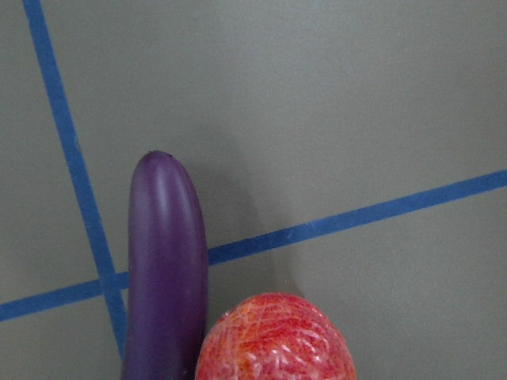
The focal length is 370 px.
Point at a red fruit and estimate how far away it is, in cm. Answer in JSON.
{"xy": [275, 336], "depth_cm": 15.3}
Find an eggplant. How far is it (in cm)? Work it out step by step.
Location: (168, 251)
Endpoints: (128, 264), (206, 268)
Size in pixels = sqrt((206 - 128)^2 + (268 - 264)^2) = 78 px
Physical size ≈ 4.0 cm
Depth = focal length * physical size / size in pixels = 370 * 4.0 / 78 = 19.0 cm
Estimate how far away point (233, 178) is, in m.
0.216
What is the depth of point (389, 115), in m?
0.218
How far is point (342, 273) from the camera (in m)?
0.217
